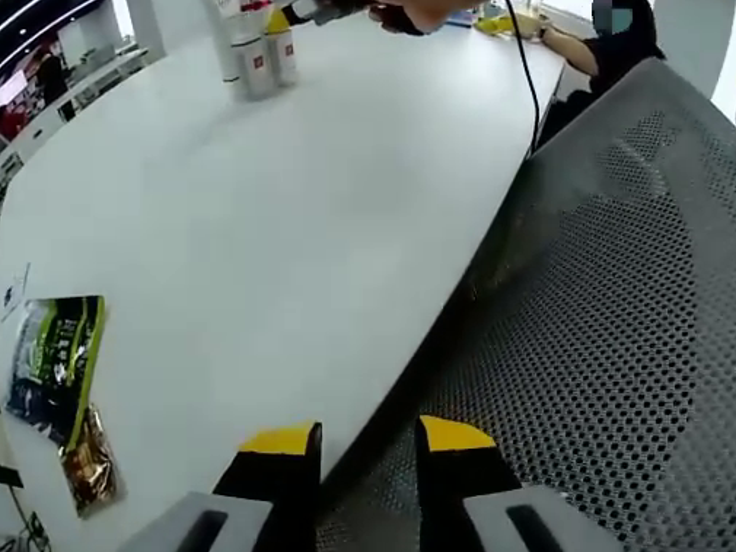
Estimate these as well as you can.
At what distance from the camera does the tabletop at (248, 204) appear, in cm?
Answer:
20.9 centimeters
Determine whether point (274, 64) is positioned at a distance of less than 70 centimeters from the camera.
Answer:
Yes
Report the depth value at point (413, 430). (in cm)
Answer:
13.2 centimeters
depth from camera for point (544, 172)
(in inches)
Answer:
8.3 inches
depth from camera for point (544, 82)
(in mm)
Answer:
397 millimeters
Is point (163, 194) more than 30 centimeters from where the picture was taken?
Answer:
No
